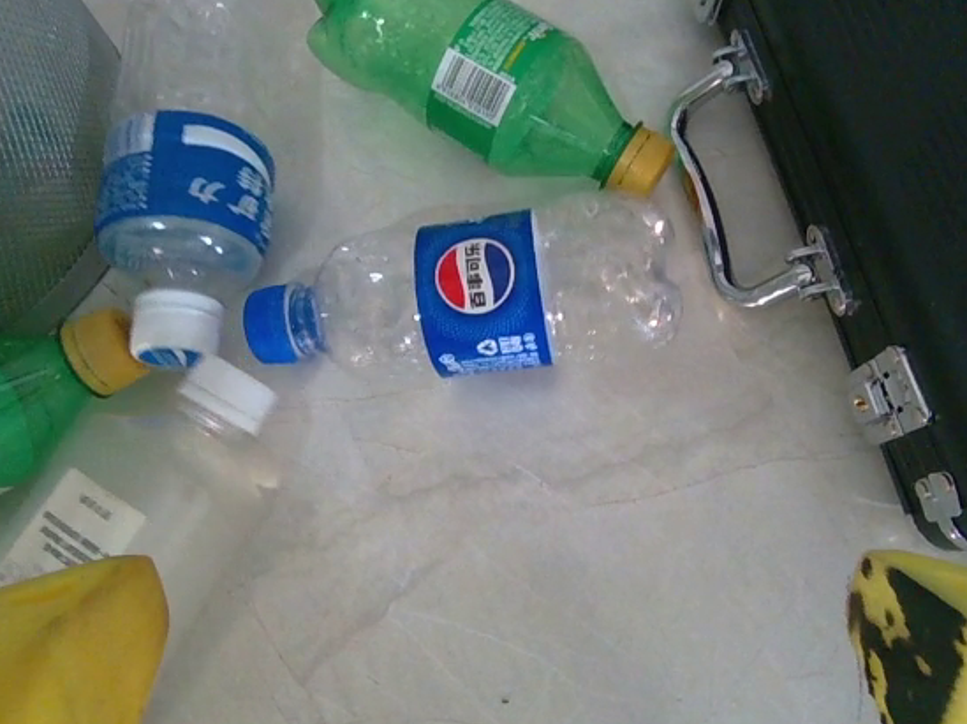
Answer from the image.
### If the blue cap seen at <280, 314> started tipping sideways toward the chrome latch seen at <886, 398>, which side of the blue cap seen at <280, 314>, left or right as the camera sees it, would need a brace?
right

### With the gripper at the image centre, which of its sides is more likely to bump the chrome latch, right or left?
right

### Which side, left or right, should the arm veer to avoid clipping the blue cap seen at <280, 314>?
right

### If the photo is trimmed a little at a time from the bottom, which of the blue cap seen at <280, 314> or the green bottle seen at <469, 62> gets cut off first?
the blue cap

